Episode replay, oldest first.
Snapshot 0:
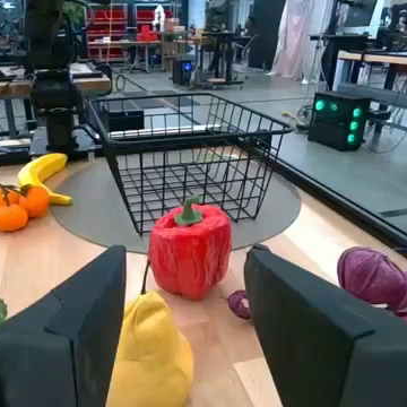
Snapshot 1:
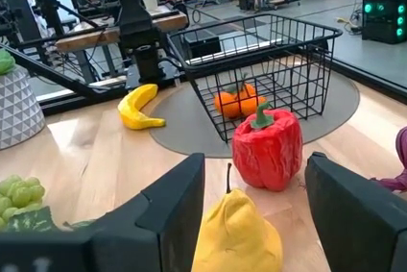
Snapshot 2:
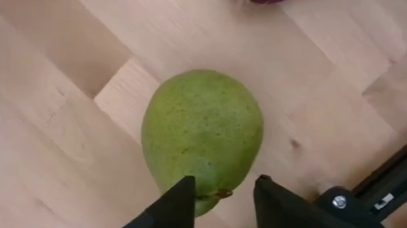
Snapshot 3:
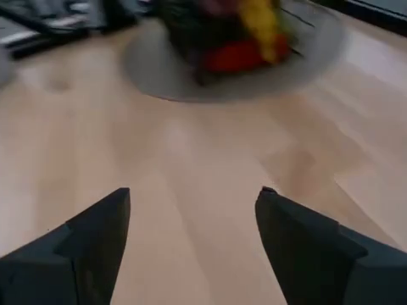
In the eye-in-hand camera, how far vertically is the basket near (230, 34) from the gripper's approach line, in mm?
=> 76 mm up
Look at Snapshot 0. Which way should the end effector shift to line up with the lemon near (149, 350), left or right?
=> left
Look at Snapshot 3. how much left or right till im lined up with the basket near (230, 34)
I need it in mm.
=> 70 mm to the right
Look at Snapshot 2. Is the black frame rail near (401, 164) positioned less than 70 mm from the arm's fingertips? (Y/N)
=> N
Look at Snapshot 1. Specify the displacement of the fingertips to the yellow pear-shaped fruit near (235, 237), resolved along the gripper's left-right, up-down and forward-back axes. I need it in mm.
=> 7 mm to the left, 97 mm down, 73 mm forward
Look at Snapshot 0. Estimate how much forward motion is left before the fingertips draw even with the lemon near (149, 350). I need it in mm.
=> 74 mm
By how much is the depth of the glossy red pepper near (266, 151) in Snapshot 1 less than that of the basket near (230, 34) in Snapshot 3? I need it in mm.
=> 61 mm
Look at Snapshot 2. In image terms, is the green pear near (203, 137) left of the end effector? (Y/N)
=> Y
